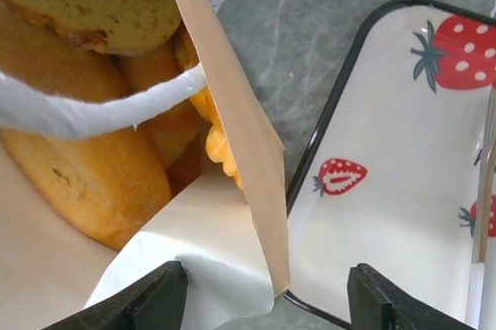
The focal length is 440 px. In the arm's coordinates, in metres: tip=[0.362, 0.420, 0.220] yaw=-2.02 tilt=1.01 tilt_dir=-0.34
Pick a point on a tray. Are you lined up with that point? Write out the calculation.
Tray: at (392, 129)
Where the gripper would land, going straight down: (266, 272)
Error right in the picture ≈ 0.060 m
Error up in the picture ≈ 0.117 m
Picture right, in the arm's axes = (cos(yaw), sin(yaw)) = (cos(-2.02), sin(-2.02)) = (-0.434, -0.901)
Picture up, in the arm's axes = (-sin(yaw), cos(yaw)) = (0.901, -0.434)
Move = error right × picture right + error up × picture up = 0.060 × (-0.434, -0.901) + 0.117 × (0.901, -0.434) = (0.079, -0.105) m
Goal = tip + move = (0.362, 0.420) + (0.079, -0.105) = (0.441, 0.315) m
Length of the move = √(0.079² + (-0.105)²) = 0.131 m
Lined up (within 0.02 m)? 0.131 ≥ 0.02, so no
